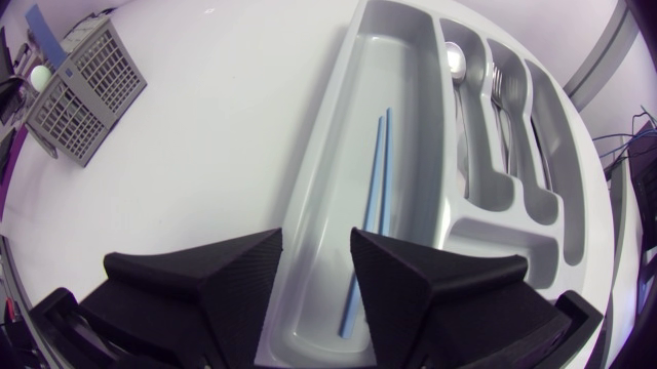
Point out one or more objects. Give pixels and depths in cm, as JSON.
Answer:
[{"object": "metal spoon", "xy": [458, 62], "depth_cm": 21.6}, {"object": "light grey plastic organizer tray", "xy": [404, 83], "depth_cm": 22.0}]

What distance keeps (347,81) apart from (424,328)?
0.561ft

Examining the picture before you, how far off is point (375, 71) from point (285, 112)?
4.16 inches

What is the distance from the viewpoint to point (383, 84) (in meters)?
0.22

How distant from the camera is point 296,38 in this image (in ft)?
0.84

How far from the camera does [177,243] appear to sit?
154 millimetres

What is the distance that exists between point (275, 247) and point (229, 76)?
0.20 meters

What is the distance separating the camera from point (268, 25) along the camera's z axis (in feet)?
0.90

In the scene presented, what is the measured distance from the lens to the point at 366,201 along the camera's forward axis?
0.548 ft

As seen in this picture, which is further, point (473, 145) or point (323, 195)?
point (473, 145)

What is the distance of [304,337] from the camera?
0.13m

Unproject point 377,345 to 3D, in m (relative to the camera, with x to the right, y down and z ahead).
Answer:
(0.026, 0.078, 0.081)

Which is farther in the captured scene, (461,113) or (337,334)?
(461,113)

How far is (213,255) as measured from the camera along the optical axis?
71mm

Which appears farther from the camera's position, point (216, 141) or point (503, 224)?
point (216, 141)

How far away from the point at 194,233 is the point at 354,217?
122 mm

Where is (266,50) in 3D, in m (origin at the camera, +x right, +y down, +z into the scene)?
(-0.063, -0.146, 0.246)

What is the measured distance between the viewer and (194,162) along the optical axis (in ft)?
0.60
